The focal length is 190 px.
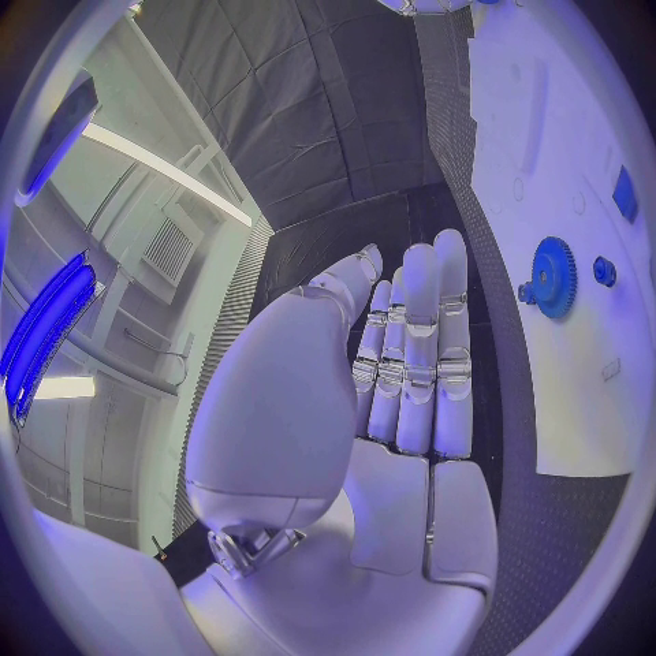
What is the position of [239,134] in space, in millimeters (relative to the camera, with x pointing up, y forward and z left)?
(987, 836, 576)

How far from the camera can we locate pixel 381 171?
976 millimetres

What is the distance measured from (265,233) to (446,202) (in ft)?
4.30

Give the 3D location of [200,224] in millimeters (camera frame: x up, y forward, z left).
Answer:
(921, 1608, 1434)

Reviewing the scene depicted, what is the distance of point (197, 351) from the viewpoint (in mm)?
1341

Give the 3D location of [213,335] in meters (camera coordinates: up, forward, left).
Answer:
(-0.036, 1.238, 0.888)

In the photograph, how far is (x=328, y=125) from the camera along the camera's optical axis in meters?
0.81

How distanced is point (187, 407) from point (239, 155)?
5.263ft

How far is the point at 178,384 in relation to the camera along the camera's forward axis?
4.265 ft

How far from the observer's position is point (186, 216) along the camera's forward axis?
1.41 m

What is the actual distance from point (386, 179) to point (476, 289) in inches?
29.95

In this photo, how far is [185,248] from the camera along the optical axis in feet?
4.74

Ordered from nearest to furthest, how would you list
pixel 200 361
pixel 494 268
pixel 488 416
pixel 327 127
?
pixel 494 268 < pixel 488 416 < pixel 327 127 < pixel 200 361

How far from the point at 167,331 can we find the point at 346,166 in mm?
1948

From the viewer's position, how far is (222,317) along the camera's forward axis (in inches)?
49.05

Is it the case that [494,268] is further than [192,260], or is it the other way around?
[192,260]

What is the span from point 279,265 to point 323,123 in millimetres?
752

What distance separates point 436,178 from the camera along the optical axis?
0.94 m

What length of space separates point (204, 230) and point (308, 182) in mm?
1403

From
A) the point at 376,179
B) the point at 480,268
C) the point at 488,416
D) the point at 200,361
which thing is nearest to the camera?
the point at 480,268

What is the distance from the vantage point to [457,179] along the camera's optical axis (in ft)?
1.02

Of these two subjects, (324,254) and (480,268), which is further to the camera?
(324,254)

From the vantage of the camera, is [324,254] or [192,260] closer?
[324,254]
